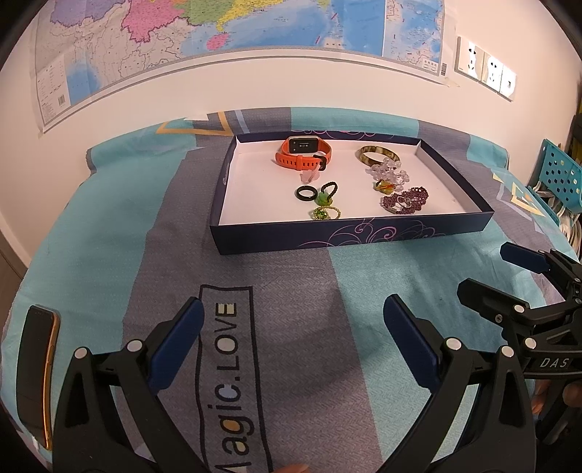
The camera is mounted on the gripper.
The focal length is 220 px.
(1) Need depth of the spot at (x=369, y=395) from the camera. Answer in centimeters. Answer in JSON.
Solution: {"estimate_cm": 10.3}
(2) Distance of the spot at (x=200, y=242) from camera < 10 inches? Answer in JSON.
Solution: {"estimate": true}
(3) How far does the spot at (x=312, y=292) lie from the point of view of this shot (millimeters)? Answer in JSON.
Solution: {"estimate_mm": 155}
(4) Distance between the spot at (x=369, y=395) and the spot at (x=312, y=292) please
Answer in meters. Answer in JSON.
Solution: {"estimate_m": 0.083}
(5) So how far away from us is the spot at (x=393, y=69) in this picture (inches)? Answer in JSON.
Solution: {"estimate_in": 11.5}
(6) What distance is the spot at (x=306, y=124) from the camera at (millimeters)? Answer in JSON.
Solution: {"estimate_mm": 346}
